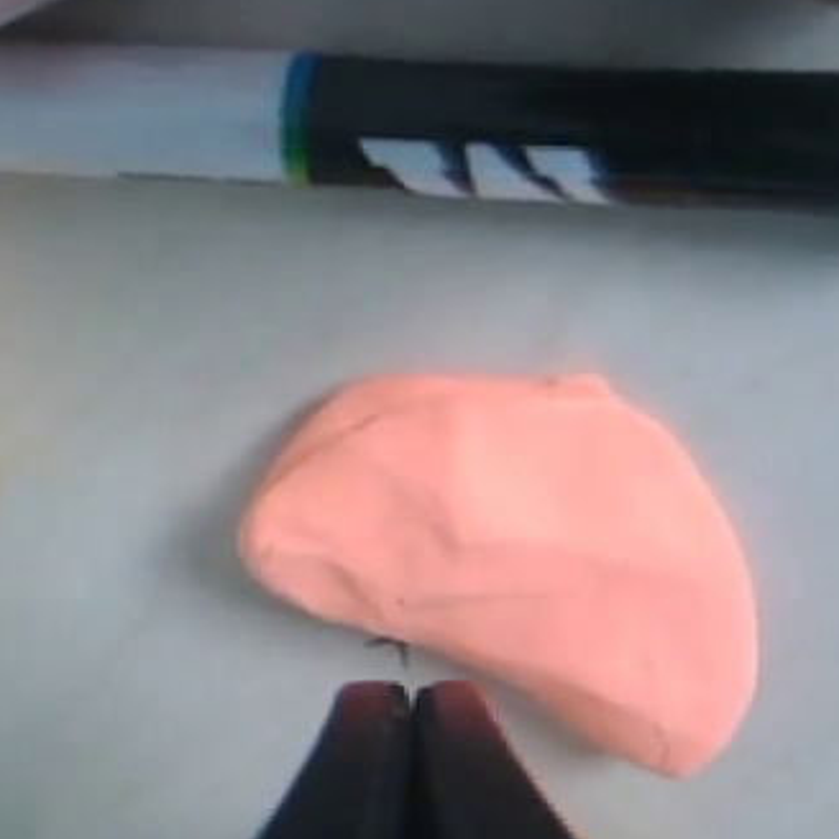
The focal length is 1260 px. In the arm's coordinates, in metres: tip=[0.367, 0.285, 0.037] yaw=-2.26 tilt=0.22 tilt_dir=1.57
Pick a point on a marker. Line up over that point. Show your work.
Marker: pixel (354, 118)
Going straight down, the gripper lands at: (467, 542)
Offset right in the image: about -0.016 m
Offset up in the image: about 0.051 m
Image right, in the arm's axes = (cos(yaw), sin(yaw)) = (cos(-2.26), sin(-2.26)) = (-0.636, -0.772)
Image up, in the arm's axes = (-sin(yaw), cos(yaw)) = (0.772, -0.636)
Move = offset right * image right + offset up * image up = -0.016 * (-0.636, -0.772) + 0.051 * (0.772, -0.636) = (0.050, -0.020) m
Goal = tip + move = (0.367, 0.285) + (0.050, -0.020) = (0.417, 0.265) m
Length of the move = sqrt(0.050^2 + (-0.020)^2) = 0.054 m
Already lined up (within 0.02 m)? 0.054 >= 0.02, so no
